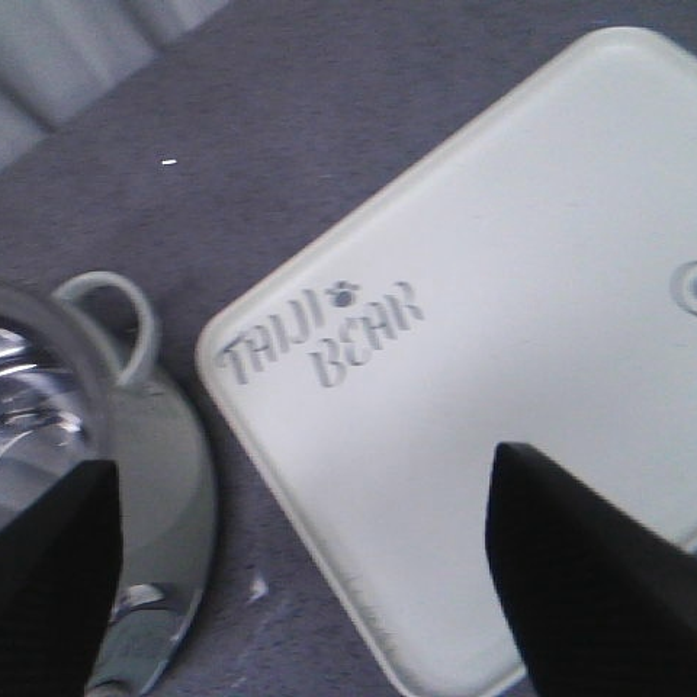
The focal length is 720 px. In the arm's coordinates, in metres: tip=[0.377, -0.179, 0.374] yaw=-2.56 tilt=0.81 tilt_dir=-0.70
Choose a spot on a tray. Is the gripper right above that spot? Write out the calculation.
Tray: at (556, 286)
Going straight down, the gripper lands at: (448, 576)
Offset right in the picture ≈ 0.075 m
Offset up in the picture ≈ 0.164 m
Picture right, in the arm's axes = (cos(yaw), sin(yaw)) = (cos(-2.56), sin(-2.56)) = (-0.836, -0.549)
Picture up, in the arm's axes = (-sin(yaw), cos(yaw)) = (0.549, -0.836)
Move = offset right × picture right + offset up × picture up = 0.075 × (-0.836, -0.549) + 0.164 × (0.549, -0.836) = (0.027, -0.178) m
New position = tip + move = (0.377, -0.179) + (0.027, -0.178) = (0.404, -0.357) m
Distance to move = √(0.027² + (-0.178)²) = 0.180 m
Lined up (within 0.02 m)? 0.180 ≥ 0.02, so no
